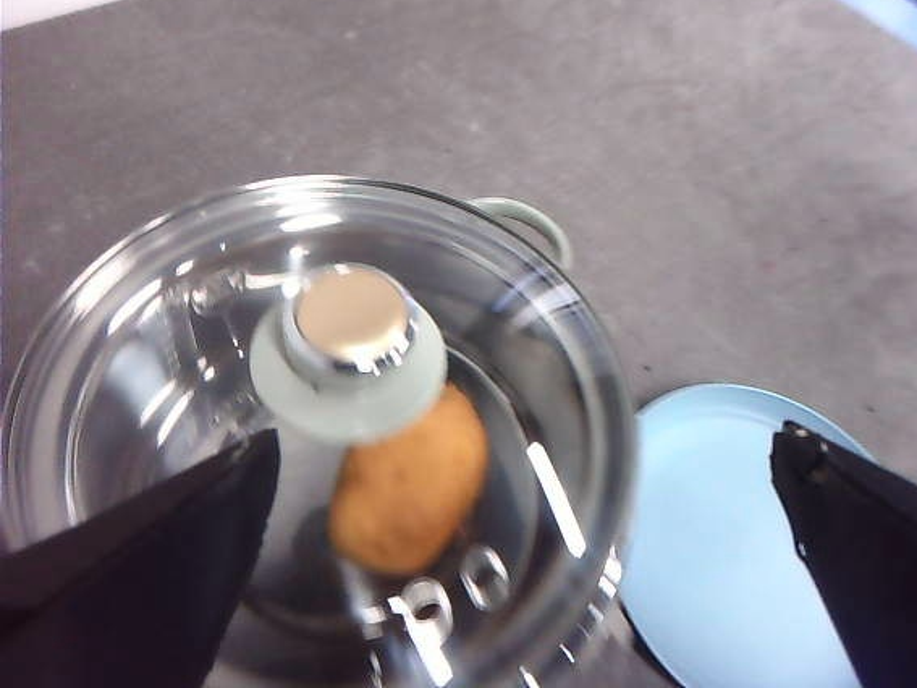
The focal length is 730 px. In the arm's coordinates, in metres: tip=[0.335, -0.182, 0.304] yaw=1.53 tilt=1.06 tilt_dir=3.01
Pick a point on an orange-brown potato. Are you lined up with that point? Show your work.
Orange-brown potato: at (408, 489)
Where the gripper would land if lowered vertically: (452, 677)
Offset right in the picture ≈ -0.023 m
Offset up in the picture ≈ 0.075 m
Picture right, in the arm's axes = (cos(yaw), sin(yaw)) = (cos(1.53), sin(1.53)) = (0.041, 0.999)
Picture up, in the arm's axes = (-sin(yaw), cos(yaw)) = (-0.999, 0.041)
Move = offset right · picture right + offset up · picture up = -0.023 · (0.041, 0.999) + 0.075 · (-0.999, 0.041) = (-0.076, -0.020) m
Target = tip + move = (0.335, -0.182) + (-0.076, -0.020) = (0.259, -0.202) m
Distance to move = √((-0.076)² + (-0.020)²) = 0.079 m
Lined up (within 0.02 m)? 0.079 ≥ 0.02, so no
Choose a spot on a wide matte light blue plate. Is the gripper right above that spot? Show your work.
Wide matte light blue plate: at (723, 603)
Where the gripper would land if lowered vertically: (452, 677)
Offset right in the picture ≈ 0.158 m
Offset up in the picture ≈ 0.072 m
Picture right, in the arm's axes = (cos(yaw), sin(yaw)) = (cos(1.53), sin(1.53)) = (0.041, 0.999)
Picture up, in the arm's axes = (-sin(yaw), cos(yaw)) = (-0.999, 0.041)
Move = offset right · picture right + offset up · picture up = 0.158 · (0.041, 0.999) + 0.072 · (-0.999, 0.041) = (-0.065, 0.161) m
Target = tip + move = (0.335, -0.182) + (-0.065, 0.161) = (0.270, -0.021) m
Distance to move = √((-0.065)² + 0.161²) = 0.174 m
Lined up (within 0.02 m)? 0.174 ≥ 0.02, so no
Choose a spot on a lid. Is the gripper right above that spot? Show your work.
Lid: at (146, 373)
Where the gripper would land if lowered vertically: (452, 677)
Offset right in the picture ≈ -0.142 m
Offset up in the picture ≈ 0.118 m
Picture right, in the arm's axes = (cos(yaw), sin(yaw)) = (cos(1.53), sin(1.53)) = (0.041, 0.999)
Picture up, in the arm's axes = (-sin(yaw), cos(yaw)) = (-0.999, 0.041)
Move = offset right · picture right + offset up · picture up = -0.142 · (0.041, 0.999) + 0.118 · (-0.999, 0.041) = (-0.124, -0.137) m
Target = tip + move = (0.335, -0.182) + (-0.124, -0.137) = (0.211, -0.319) m
Distance to move = √((-0.124)² + (-0.137)²) = 0.185 m
Lined up (within 0.02 m)? 0.185 ≥ 0.02, so no
